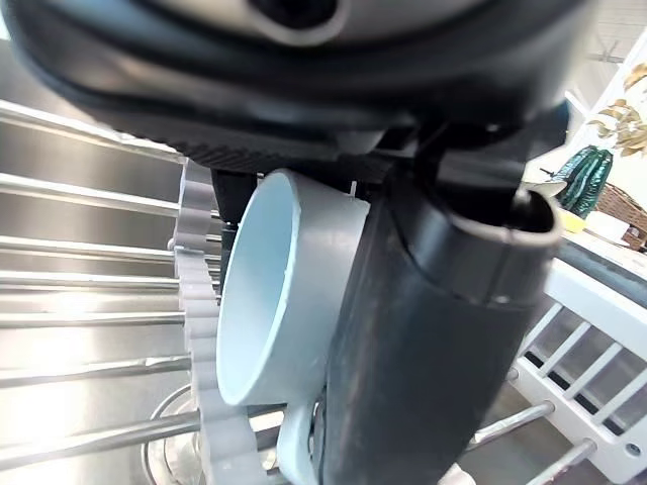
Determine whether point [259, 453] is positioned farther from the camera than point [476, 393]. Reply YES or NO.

YES

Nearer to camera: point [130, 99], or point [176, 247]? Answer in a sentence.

Point [130, 99] is closer.

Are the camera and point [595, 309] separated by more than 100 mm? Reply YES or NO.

YES

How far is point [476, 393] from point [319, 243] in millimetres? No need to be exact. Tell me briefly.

Straight line: 47 mm.

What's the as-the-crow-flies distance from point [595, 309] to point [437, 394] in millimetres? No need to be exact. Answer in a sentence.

They're about 204 mm apart.

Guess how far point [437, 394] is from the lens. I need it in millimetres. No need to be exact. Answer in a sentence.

Its depth is about 61 mm.

